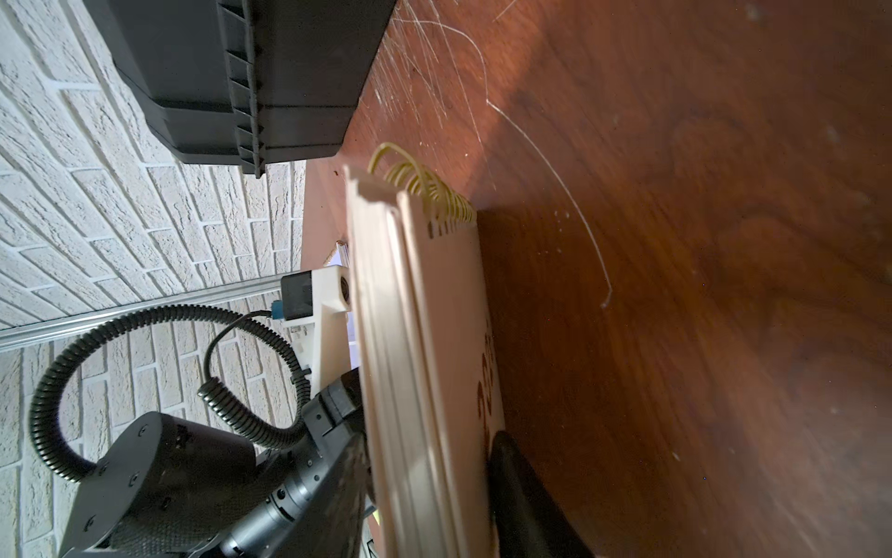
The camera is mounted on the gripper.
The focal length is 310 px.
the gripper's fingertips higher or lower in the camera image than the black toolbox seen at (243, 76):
Lower
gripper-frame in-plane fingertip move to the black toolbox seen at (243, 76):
Left 136 millimeters, up 106 millimeters
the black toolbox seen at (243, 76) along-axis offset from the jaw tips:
193 millimeters
